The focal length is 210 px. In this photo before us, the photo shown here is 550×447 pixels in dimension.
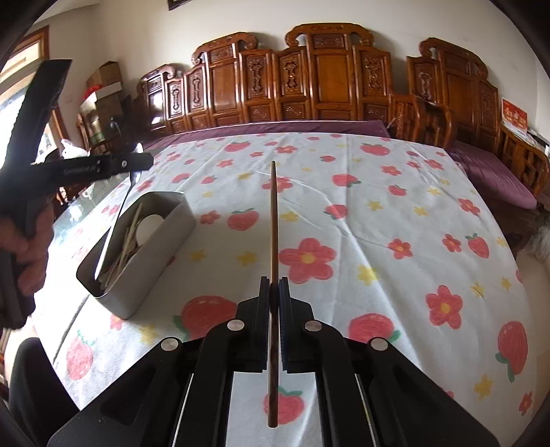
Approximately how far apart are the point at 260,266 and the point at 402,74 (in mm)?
1327

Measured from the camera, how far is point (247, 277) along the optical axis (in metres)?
0.243

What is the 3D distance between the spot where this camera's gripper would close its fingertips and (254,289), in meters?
0.108

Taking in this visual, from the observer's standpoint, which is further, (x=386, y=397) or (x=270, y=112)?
(x=270, y=112)

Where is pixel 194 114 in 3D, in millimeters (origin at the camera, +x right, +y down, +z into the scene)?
(-586, -868, 1314)

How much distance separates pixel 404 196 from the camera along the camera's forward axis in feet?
1.026

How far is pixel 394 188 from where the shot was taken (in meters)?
0.332

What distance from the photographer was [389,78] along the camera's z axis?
814 mm

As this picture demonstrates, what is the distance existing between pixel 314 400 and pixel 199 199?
14.51 inches

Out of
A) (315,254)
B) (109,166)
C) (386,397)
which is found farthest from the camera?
(315,254)

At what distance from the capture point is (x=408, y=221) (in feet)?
0.891

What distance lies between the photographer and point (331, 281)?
223mm

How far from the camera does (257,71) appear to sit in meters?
1.039

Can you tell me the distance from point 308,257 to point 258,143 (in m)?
0.431

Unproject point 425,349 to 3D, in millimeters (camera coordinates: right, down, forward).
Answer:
(147, 115, 143)

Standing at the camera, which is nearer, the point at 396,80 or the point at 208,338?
the point at 208,338

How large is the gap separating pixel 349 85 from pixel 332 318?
1.220 metres

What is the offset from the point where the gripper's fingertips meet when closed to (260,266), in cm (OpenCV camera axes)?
(-1.7, 0.5, 12.4)

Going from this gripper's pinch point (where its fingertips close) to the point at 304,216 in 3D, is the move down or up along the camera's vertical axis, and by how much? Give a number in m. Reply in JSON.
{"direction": "up", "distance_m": 0.059}

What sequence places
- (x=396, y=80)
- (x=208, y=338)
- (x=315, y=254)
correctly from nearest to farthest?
(x=208, y=338), (x=315, y=254), (x=396, y=80)

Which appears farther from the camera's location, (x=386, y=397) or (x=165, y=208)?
(x=165, y=208)

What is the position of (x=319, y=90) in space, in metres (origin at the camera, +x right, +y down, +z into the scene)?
(0.263, -0.813, 1.000)

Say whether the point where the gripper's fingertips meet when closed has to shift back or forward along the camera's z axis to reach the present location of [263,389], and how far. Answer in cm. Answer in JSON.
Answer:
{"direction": "forward", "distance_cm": 2.0}

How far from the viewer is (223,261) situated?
10.53 inches

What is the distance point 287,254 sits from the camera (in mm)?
260

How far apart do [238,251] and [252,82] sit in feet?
4.148

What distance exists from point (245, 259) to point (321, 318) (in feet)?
0.395
